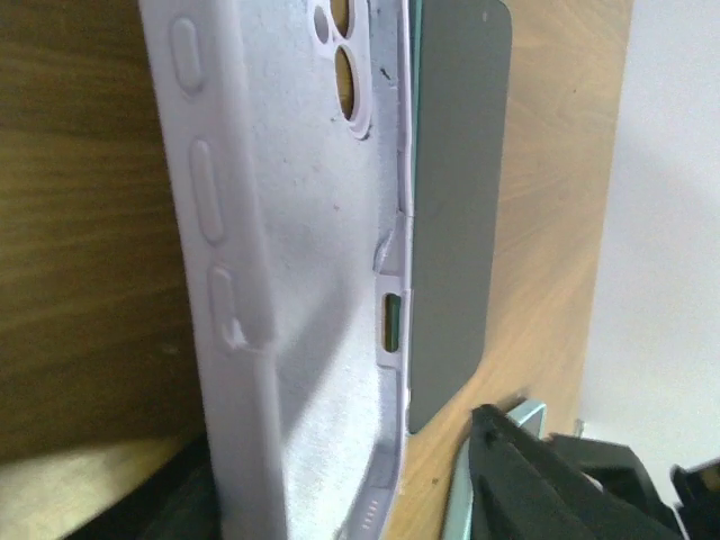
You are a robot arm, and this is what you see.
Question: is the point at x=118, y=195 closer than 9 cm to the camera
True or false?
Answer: True

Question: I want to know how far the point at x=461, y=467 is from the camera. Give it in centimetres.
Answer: 21.3 cm

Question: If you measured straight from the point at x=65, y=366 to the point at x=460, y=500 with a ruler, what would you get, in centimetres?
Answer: 19.7 cm

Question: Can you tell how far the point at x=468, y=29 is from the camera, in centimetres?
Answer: 13.4 cm

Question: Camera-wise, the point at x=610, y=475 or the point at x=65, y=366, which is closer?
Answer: The point at x=65, y=366

